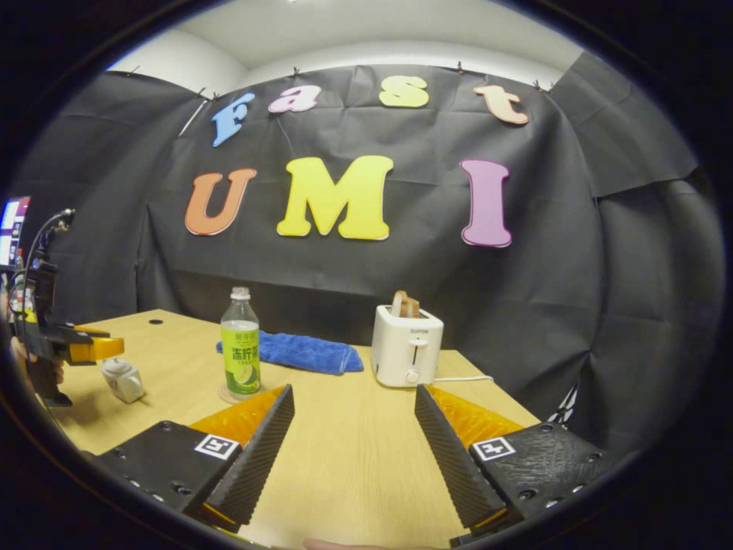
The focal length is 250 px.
### What's farther from the viewpoint: the surface at (253, 187) or the surface at (511, 205)?
The surface at (253, 187)

### Need the closer of the surface at (550, 250) and the surface at (263, 295) to the camera.
The surface at (550, 250)

### Which is farther out, the bottle at (240, 353) or the surface at (339, 236)?
The surface at (339, 236)

